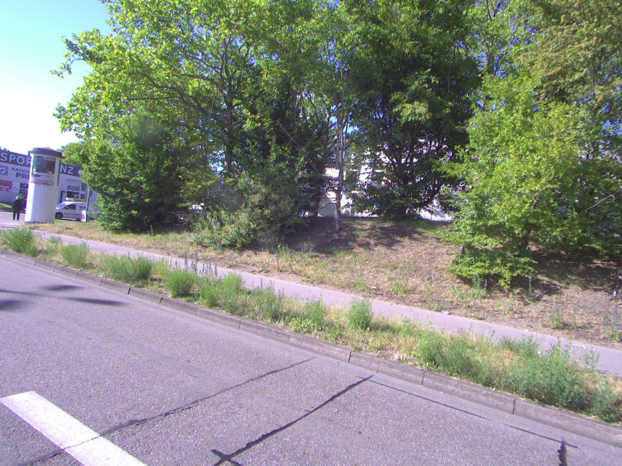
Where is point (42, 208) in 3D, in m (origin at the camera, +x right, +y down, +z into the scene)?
(-14.63, -1.30, 21.05)

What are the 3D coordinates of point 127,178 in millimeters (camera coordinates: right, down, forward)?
(-7725, -2221, 16256)

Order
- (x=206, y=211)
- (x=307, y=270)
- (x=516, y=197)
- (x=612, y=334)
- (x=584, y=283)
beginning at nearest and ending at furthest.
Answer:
(x=612, y=334) < (x=516, y=197) < (x=584, y=283) < (x=307, y=270) < (x=206, y=211)

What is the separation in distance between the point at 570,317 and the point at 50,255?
1250cm

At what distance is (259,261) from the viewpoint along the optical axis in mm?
11742

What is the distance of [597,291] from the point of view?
9054mm

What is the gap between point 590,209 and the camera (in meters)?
9.60

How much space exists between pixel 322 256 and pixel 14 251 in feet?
29.4

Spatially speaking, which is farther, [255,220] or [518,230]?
[255,220]

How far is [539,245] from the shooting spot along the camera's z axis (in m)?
11.6

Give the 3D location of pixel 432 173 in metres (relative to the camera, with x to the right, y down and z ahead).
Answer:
(4.56, -2.17, 14.44)

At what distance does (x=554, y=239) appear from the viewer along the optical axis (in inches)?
393

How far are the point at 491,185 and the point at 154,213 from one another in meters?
13.7

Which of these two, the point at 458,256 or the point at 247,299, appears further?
the point at 458,256

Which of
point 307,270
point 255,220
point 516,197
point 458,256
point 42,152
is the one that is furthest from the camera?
point 42,152

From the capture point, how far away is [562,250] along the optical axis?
36.5 feet

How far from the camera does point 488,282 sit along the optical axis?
31.7ft

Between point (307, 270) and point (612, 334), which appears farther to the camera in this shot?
point (307, 270)

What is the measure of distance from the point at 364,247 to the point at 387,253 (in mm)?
993

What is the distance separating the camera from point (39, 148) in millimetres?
20979

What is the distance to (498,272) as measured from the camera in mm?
9295

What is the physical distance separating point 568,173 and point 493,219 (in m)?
1.84

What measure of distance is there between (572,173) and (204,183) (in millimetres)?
11231
